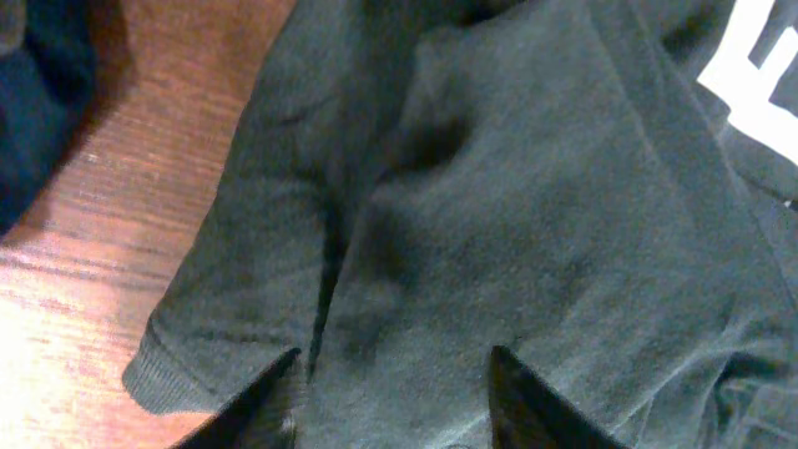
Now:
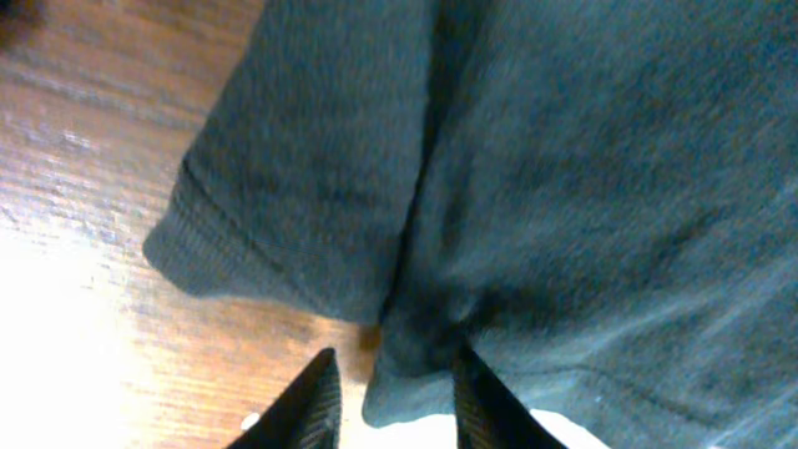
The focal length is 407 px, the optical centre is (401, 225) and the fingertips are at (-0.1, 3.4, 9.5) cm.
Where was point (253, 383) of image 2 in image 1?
out of view
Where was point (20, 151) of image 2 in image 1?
[20, 314]
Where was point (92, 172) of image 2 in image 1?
[76, 325]
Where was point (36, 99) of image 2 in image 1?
[37, 277]
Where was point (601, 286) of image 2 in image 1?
[455, 392]
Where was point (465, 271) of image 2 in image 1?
[359, 398]
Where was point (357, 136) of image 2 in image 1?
[268, 298]
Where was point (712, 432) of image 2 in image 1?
out of view
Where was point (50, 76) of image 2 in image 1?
[49, 261]
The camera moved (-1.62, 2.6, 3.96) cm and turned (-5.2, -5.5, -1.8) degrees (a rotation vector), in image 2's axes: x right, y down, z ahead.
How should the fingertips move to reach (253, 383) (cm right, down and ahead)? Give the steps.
Match in image 1: out of view, so can't triangulate
Estimated depth ≈ 10.6 cm
Right of the camera = (x − centre x) × depth / focal length = (253 − 401) × 10.6 / 407 = -3.9 cm
Down from the camera = (y − centre y) × depth / focal length = (383 − 225) × 10.6 / 407 = 4.1 cm
Offset = (right, down, depth) − fingertips = (-3.9, 4.1, 10.6) − (-0.1, 3.4, 9.5) = (-3.8, 0.7, 1.1) cm
Between the fingers? maybe
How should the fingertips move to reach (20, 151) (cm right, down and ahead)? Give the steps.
Match in image 1: (20, 314)
Lens distortion: small
With the camera's turn undone = (20, 314) rotated by (5.2, 5.5, 1.8) degrees = (90, 260)
Shift in y = 260 − 151 = 109 px
Pixels from centre = 260 − 225 = 35 px
Depth = (focal length × move down − pixels from centre × move ahead) / shift = (407 × 2.6 − 35 × 3.96) / 109 = (1058.2 − 138.6) / 109 = 919.6 / 109 = 8.4 cm
Right of the camera = (x − centre x) × depth / focal length = (20 − 401) × 8.4 / 407 = -7.9 cm
Down from the camera = (y − centre y) × depth / focal length = (151 − 225) × 8.4 / 407 = -1.5 cm
Offset = (right, down, depth) − fingertips = (-7.9, -1.5, 8.4) − (-0.1, 3.4, 9.5) = (-7.8, -4.9, -1.1) cm
Between the fingers? no
